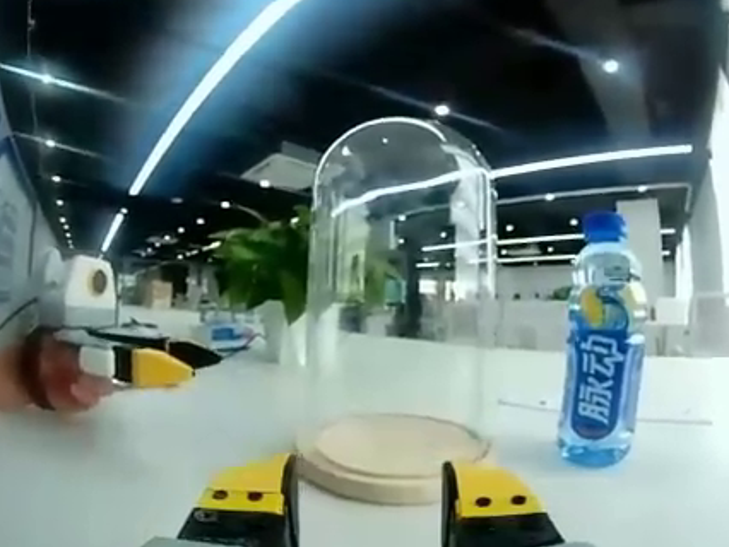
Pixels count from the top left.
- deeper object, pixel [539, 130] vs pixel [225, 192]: pixel [225, 192]
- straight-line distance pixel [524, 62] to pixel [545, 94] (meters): 0.5
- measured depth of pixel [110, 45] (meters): 2.0
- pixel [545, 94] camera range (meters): 2.8
